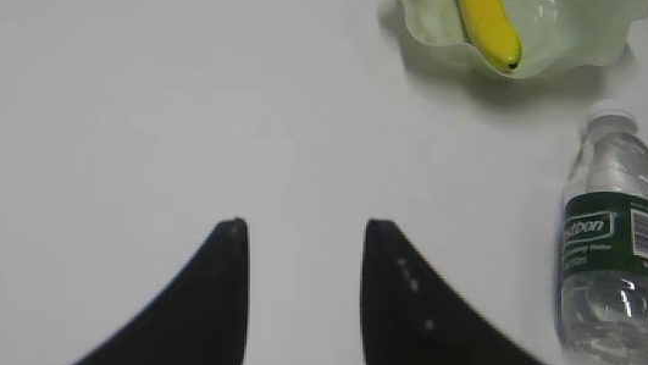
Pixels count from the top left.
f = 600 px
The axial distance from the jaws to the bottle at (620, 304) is 0.156m.
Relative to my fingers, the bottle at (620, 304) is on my right.
